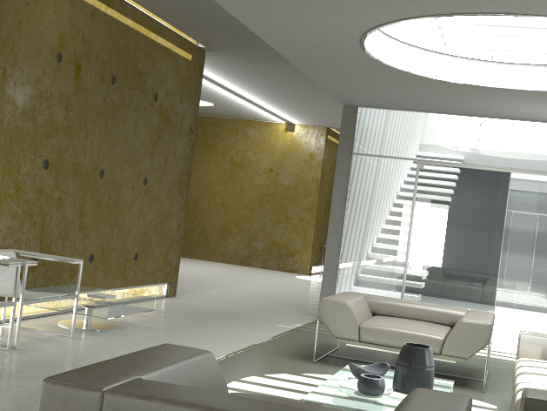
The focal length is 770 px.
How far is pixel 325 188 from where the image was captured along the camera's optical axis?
17.5 metres

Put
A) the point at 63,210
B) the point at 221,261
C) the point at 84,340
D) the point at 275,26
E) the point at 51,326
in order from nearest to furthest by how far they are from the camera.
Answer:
the point at 275,26 < the point at 84,340 < the point at 51,326 < the point at 63,210 < the point at 221,261

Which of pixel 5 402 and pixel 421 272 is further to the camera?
pixel 421 272

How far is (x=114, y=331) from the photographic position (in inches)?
283

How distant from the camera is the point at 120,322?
772cm

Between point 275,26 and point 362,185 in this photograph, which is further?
point 362,185

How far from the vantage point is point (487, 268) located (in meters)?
8.91

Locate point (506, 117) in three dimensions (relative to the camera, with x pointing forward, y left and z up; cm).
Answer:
(887, -271, 103)

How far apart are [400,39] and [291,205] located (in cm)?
1040

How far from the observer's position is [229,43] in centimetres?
975

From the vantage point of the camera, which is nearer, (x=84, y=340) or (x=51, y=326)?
(x=84, y=340)

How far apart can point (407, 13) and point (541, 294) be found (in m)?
4.76

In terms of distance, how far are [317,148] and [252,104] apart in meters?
2.61

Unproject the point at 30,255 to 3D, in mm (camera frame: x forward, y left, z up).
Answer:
(6677, 2070, -427)

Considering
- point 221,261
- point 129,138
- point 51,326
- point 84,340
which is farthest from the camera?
point 221,261

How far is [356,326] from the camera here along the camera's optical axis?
661 cm

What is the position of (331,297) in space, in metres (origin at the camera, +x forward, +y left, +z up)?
(6.86, -0.52, -0.82)

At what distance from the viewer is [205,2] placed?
7902 millimetres

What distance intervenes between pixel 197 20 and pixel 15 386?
508 centimetres

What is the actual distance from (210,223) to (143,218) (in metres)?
8.46

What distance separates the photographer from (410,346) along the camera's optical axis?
4962 mm

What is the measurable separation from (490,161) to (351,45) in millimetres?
3379

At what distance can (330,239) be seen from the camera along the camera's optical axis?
9.53 metres
